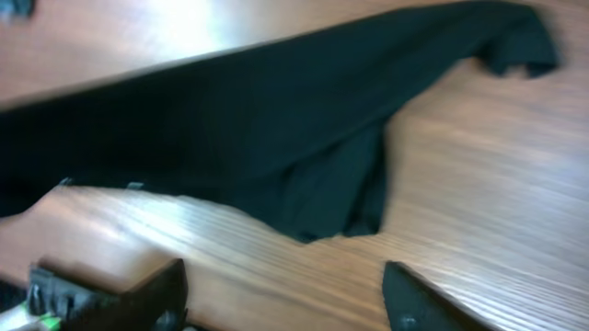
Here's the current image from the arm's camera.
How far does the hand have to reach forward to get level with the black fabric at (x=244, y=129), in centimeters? About 27.3 centimeters
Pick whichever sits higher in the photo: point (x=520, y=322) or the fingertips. The fingertips
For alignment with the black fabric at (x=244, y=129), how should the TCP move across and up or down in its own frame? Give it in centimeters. 5.9 centimeters to the left / 3.9 centimeters down
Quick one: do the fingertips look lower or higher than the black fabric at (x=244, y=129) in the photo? Lower
